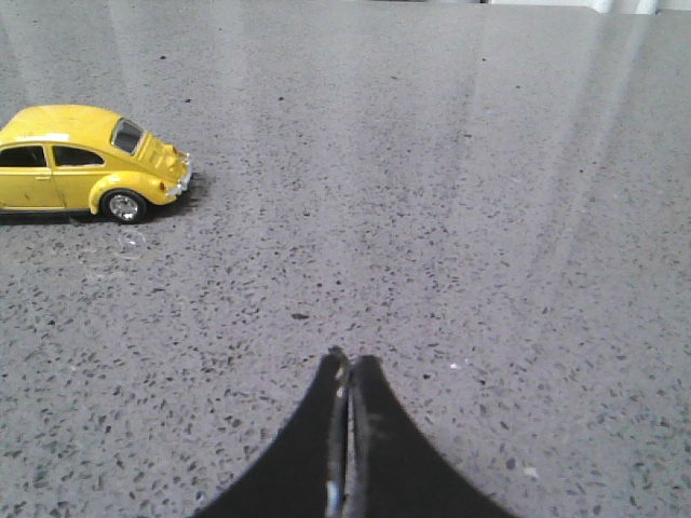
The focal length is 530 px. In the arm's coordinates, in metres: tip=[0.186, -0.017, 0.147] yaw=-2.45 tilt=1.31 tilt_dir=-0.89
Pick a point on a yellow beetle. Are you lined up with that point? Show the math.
Yellow beetle: pixel (87, 160)
Going straight down, the gripper lands at: (352, 491)
Gap right in the image ~ -0.107 m
Gap up in the image ~ 0.128 m
Image right, in the arm's axes = (cos(yaw), sin(yaw)) = (cos(-2.45), sin(-2.45)) = (-0.770, -0.638)
Image up, in the arm's axes = (-sin(yaw), cos(yaw)) = (0.638, -0.770)
Move = gap right * image right + gap up * image up = -0.107 * (-0.770, -0.638) + 0.128 * (0.638, -0.770) = (0.164, -0.030) m
New position = tip + move = (0.186, -0.017) + (0.164, -0.030) = (0.350, -0.047) m
Distance to move = sqrt(0.164**2 + (-0.030)**2) = 0.167 m
Lined up (within 0.02 m)? 0.167 >= 0.02, so no
